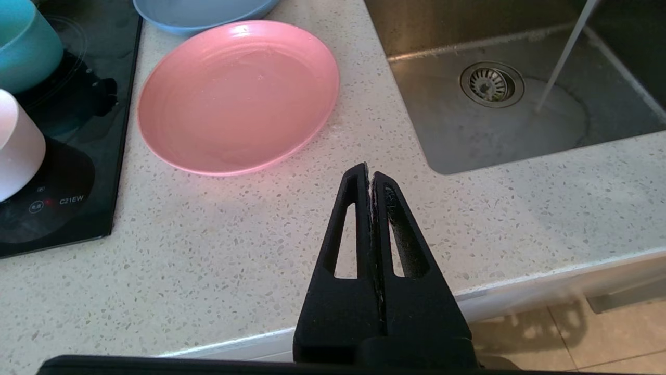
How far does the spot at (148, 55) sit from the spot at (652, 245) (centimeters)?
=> 53.2 cm
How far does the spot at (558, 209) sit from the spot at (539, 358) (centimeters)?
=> 83.9 cm
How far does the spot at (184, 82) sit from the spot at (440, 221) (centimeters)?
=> 30.5 cm
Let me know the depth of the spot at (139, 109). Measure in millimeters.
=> 328 mm
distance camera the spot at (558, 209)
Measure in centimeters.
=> 27.2 cm
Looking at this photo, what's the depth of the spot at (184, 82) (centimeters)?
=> 37.0 cm
